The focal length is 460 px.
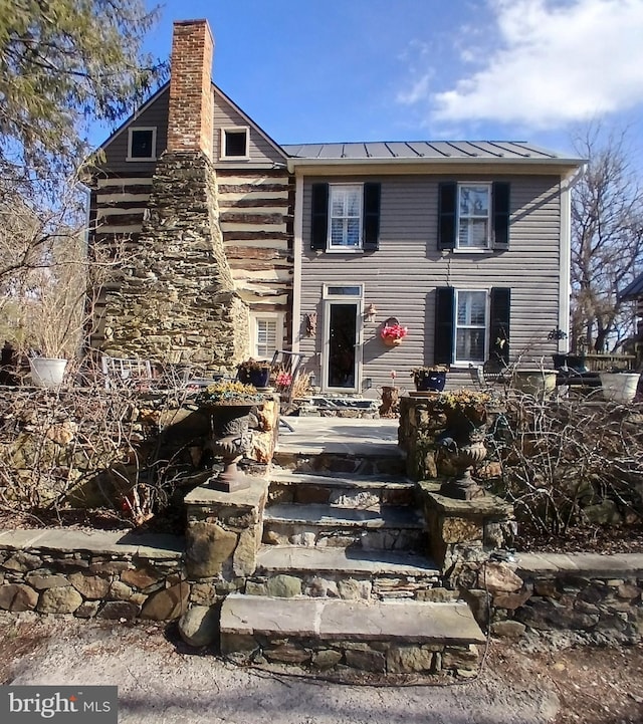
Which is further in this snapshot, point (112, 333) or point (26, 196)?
point (112, 333)

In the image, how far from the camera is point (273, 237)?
9805 mm

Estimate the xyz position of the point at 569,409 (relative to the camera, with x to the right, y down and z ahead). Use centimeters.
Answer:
(195, 37, 364)

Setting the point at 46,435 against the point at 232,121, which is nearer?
the point at 46,435

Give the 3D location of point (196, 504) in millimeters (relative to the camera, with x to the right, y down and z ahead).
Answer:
(-753, 859, 2785)

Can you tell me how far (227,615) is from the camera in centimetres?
258

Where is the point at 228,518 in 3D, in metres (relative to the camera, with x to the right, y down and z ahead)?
(-0.56, 0.95, 2.79)

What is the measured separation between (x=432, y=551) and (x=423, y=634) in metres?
0.60

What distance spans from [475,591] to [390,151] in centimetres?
977

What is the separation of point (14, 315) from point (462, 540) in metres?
7.35

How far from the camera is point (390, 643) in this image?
245 cm

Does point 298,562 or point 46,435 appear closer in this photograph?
point 298,562

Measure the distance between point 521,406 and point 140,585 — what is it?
3.02m

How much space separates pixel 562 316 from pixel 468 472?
7.43m

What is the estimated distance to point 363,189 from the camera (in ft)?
31.7

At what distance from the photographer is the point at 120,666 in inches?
98.0

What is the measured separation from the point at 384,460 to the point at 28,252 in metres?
3.96

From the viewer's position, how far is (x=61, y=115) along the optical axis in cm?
480

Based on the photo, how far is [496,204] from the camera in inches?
371

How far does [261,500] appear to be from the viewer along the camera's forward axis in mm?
3020

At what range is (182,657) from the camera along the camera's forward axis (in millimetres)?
2566

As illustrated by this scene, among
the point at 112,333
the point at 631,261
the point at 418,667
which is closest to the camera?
the point at 418,667

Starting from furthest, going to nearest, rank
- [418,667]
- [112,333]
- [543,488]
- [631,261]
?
1. [631,261]
2. [112,333]
3. [543,488]
4. [418,667]
